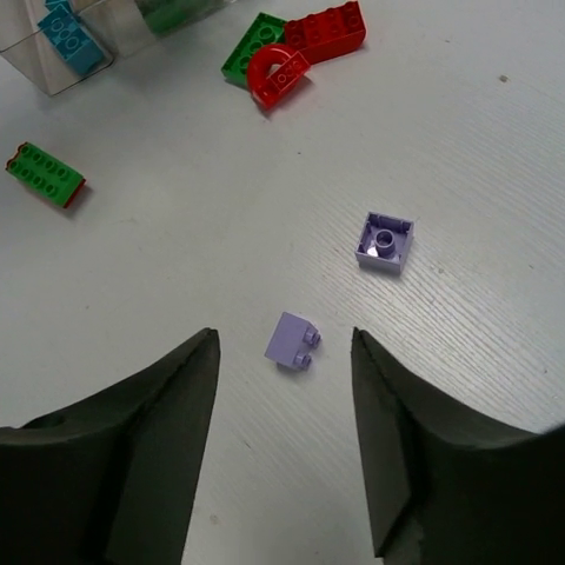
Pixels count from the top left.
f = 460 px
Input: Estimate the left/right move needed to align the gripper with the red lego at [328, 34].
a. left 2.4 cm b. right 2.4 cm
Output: b. right 2.4 cm
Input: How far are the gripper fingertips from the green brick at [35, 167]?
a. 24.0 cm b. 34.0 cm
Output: b. 34.0 cm
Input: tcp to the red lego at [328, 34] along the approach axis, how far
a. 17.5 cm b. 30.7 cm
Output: b. 30.7 cm
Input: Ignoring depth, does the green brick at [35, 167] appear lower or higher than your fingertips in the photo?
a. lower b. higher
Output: b. higher
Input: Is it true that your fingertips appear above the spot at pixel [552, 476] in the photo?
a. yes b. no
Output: a. yes
